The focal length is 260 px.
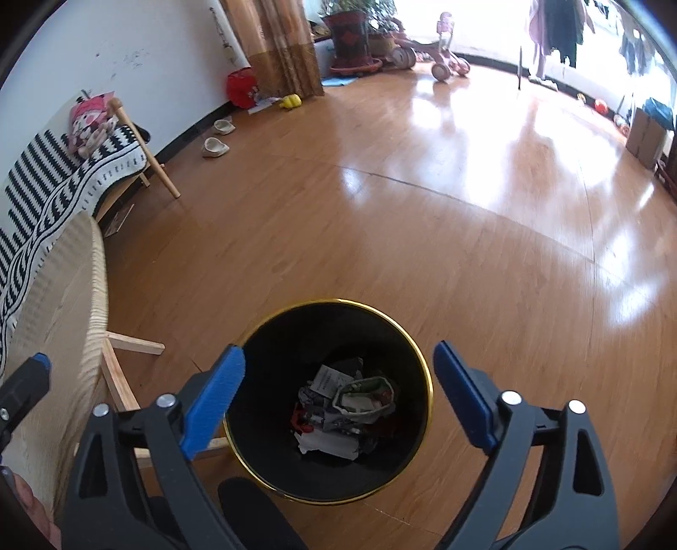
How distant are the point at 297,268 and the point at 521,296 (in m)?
0.57

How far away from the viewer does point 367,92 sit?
1.30m

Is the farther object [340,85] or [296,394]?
[340,85]

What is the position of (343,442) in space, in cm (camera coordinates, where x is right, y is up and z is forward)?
(0.6, -28.0, 37.7)

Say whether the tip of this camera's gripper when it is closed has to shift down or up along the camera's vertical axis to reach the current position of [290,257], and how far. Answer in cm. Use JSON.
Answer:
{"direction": "up", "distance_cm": 8.9}

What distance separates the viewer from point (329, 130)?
1067 millimetres

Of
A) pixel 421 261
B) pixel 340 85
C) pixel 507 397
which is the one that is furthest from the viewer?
pixel 340 85

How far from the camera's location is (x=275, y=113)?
1371 millimetres

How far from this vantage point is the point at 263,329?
309 mm

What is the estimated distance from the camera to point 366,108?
1160mm

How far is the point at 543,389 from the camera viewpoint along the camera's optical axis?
381 millimetres

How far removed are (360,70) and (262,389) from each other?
2.13m

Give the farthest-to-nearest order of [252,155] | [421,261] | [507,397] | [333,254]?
[252,155], [333,254], [421,261], [507,397]

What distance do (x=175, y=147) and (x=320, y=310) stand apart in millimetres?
1949

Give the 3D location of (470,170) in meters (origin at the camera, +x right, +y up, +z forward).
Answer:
(0.450, 0.368, 0.760)

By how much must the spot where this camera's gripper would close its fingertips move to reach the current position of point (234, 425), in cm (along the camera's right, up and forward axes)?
(-13.0, -14.4, 13.1)

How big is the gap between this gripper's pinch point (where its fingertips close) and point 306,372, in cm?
33.9

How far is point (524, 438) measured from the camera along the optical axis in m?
0.05

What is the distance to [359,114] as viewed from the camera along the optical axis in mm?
1129

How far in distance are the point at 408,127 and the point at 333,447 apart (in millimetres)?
1169

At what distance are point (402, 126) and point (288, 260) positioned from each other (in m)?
0.81

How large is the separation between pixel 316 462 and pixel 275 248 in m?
0.55

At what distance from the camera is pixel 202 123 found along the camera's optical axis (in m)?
1.54

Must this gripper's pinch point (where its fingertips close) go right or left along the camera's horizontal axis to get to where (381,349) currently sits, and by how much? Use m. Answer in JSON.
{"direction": "right", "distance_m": 0.058}

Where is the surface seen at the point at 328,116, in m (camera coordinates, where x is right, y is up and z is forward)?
(-0.058, 0.840, 1.169)

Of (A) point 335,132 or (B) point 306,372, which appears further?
(A) point 335,132

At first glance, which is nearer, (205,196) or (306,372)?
(306,372)
